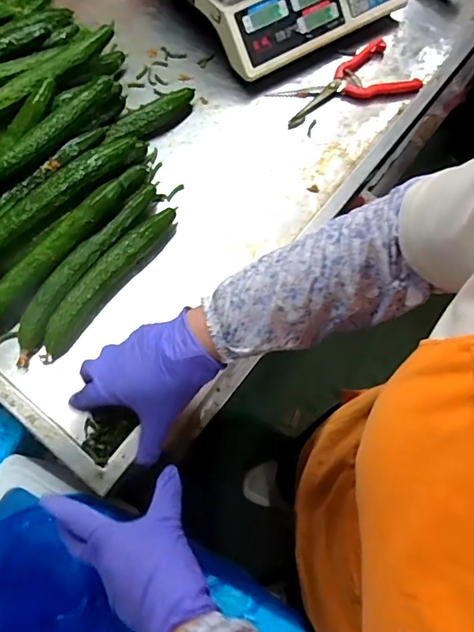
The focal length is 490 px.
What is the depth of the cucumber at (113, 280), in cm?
57.4
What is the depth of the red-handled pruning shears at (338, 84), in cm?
73.1
